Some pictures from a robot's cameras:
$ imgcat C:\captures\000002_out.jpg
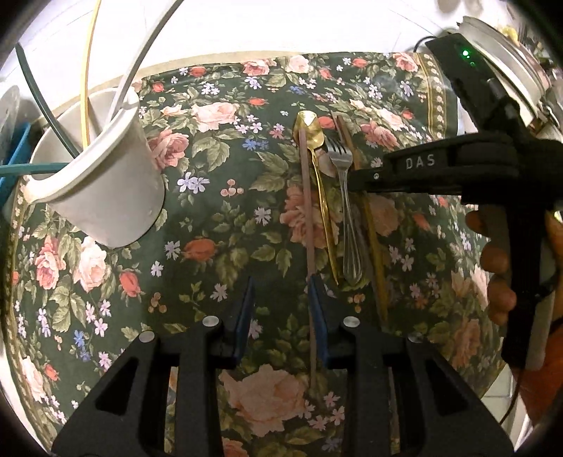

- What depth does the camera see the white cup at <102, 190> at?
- 8.7 centimeters
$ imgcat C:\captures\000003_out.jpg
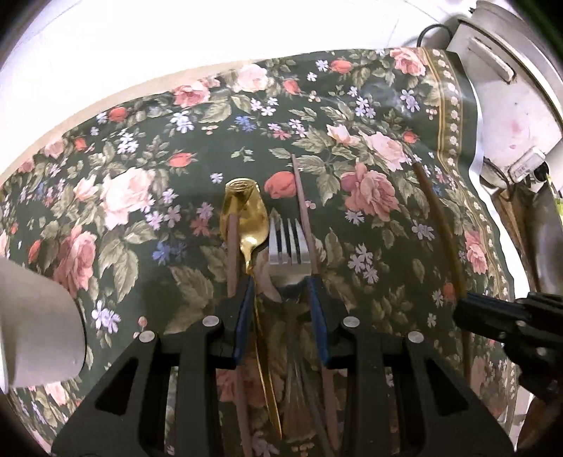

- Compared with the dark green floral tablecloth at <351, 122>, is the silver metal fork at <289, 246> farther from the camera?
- nope
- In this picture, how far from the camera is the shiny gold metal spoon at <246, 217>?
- 14.2 centimeters
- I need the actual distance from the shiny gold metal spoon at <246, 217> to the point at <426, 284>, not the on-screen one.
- 14.8 centimeters
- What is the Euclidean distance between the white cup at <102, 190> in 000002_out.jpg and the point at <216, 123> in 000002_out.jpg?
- 15.6 centimeters
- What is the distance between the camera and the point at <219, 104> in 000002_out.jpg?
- 22.4 centimeters
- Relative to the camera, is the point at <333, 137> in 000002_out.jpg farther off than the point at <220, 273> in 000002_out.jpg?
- yep
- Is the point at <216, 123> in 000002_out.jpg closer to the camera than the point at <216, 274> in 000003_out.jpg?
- nope
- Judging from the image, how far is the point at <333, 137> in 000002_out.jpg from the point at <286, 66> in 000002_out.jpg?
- 16.8 centimeters
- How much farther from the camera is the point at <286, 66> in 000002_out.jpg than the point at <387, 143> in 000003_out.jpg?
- 6.3 centimeters
